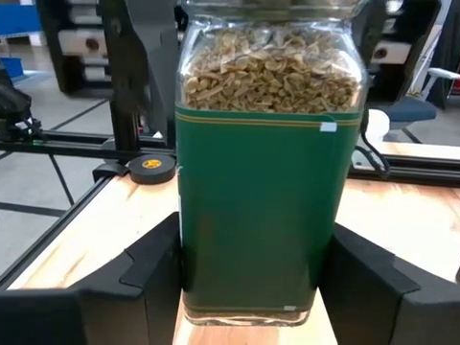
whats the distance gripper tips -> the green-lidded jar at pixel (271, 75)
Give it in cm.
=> 5.9 centimeters
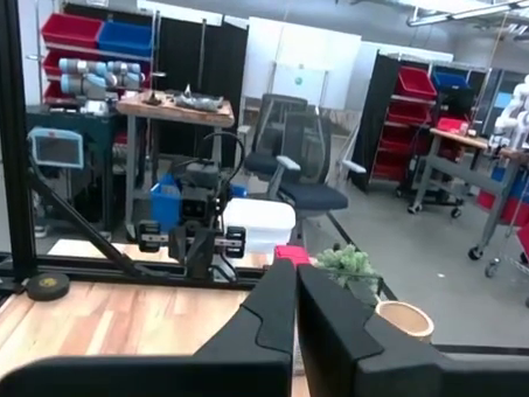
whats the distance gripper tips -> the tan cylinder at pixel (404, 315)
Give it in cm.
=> 33.0 centimeters
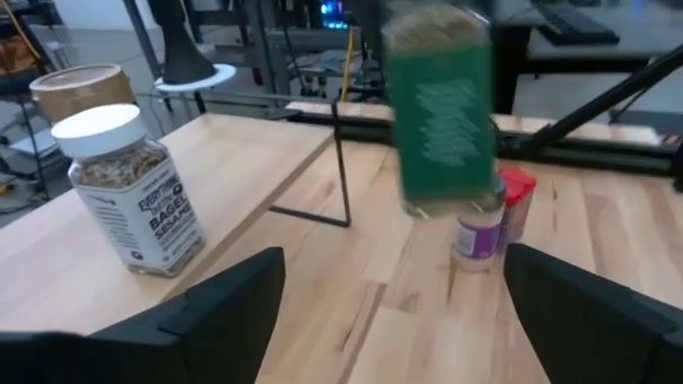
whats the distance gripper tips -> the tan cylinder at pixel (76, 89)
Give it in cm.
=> 26.8 centimeters
